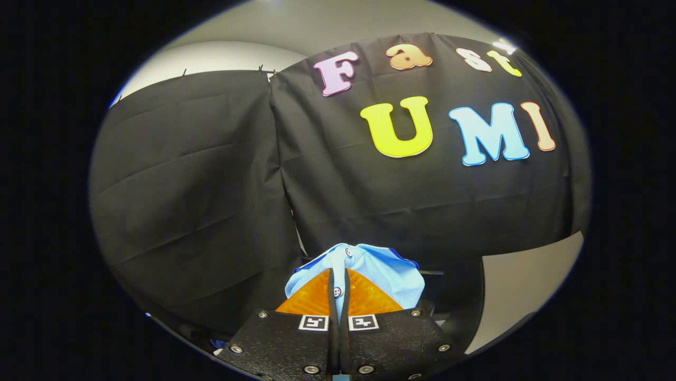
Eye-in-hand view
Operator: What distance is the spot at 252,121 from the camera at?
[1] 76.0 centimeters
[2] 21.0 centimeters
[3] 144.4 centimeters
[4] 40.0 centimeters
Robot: [1] 76.0 centimeters
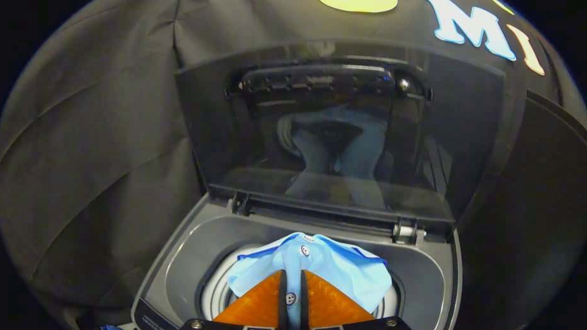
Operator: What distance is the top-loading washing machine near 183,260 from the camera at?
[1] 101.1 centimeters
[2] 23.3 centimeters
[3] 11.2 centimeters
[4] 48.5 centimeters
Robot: [2] 23.3 centimeters
